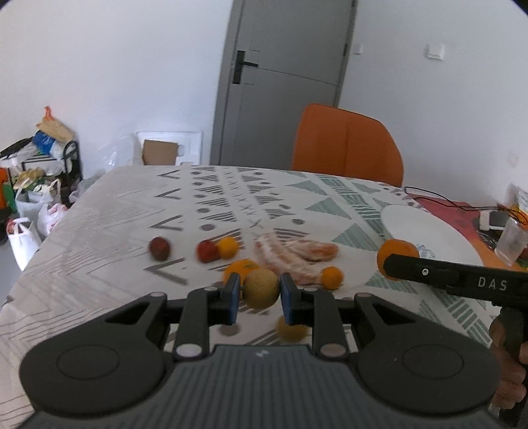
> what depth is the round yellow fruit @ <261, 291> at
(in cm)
12.9cm
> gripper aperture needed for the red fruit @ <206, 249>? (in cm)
2.3cm
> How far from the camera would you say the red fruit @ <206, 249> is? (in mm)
249mm
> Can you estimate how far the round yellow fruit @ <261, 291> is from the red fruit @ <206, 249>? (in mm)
133mm
